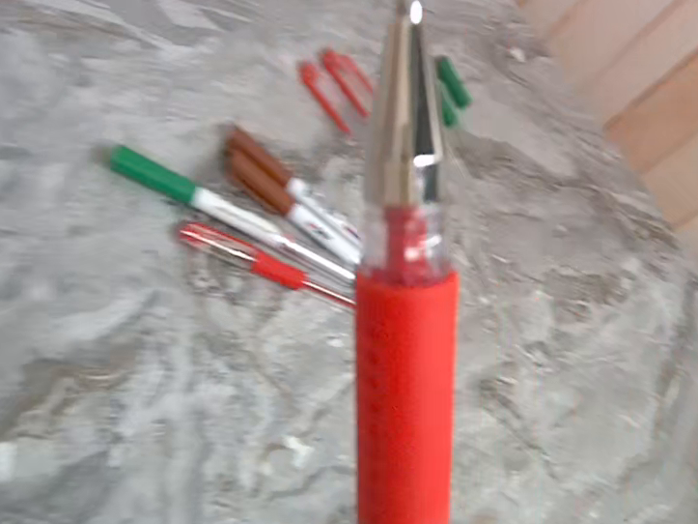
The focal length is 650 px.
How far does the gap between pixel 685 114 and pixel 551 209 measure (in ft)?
0.93

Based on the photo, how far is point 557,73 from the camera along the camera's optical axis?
2.173 feet

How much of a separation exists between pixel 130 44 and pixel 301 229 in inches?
5.01

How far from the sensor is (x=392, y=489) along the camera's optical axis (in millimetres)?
69

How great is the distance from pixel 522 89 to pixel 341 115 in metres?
0.25

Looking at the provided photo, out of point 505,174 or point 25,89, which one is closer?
point 25,89

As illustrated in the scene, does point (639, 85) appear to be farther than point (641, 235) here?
Yes

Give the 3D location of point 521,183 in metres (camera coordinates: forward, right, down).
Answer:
(0.523, 0.143, -0.059)

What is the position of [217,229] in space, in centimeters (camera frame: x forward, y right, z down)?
(33.6, -6.5, -1.4)

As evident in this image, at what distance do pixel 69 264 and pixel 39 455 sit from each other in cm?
7.6

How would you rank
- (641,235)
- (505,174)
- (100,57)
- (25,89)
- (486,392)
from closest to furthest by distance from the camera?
(25,89) → (100,57) → (486,392) → (505,174) → (641,235)

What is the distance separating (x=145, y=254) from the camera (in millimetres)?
305

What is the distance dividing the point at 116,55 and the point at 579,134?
447mm

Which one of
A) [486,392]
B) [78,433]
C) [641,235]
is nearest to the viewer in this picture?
[78,433]

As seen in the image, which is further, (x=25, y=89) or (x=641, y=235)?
(x=641, y=235)

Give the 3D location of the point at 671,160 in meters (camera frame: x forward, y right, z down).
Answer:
(0.720, 0.371, -0.108)

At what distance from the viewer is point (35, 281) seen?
10.76 inches

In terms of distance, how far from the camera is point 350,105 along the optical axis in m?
0.44

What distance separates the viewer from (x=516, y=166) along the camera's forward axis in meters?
0.53

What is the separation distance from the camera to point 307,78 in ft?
1.40

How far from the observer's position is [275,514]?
28.3 cm

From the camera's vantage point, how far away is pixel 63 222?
0.957 ft

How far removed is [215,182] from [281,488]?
150 mm
